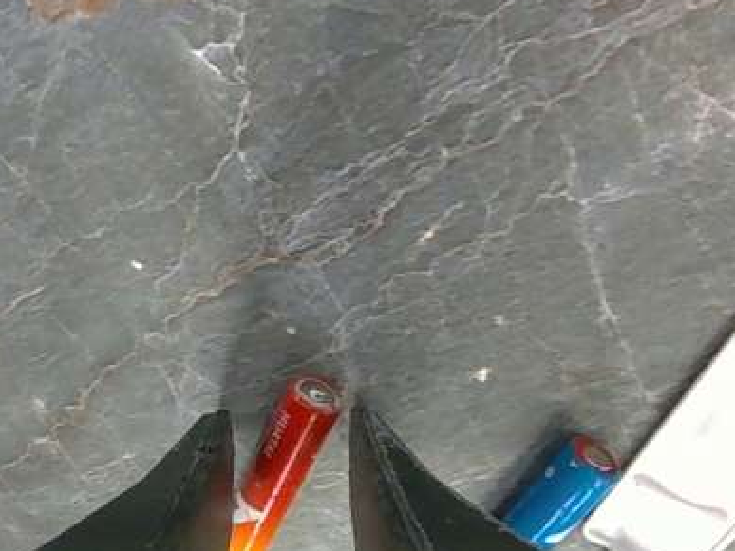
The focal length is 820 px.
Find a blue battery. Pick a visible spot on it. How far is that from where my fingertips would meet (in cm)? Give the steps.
Where the fingertips would meet: pixel (290, 431), depth ≈ 14.9 cm
Blue battery: pixel (572, 485), depth ≈ 14.0 cm
Forward = object depth - fingertip depth = 14.0 - 14.9 = -0.9 cm
Right of the fingertips ≈ 4.8 cm
Down from the fingertips ≈ 0.8 cm
Distance = √(forward² + right² + down²) = √((-0.9)² + 4.8² + 0.8²) = 4.9 cm
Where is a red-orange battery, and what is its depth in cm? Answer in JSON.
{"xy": [310, 401], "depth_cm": 14.9}
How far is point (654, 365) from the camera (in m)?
0.136
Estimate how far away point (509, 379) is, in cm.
14.2
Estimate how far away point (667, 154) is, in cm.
11.9
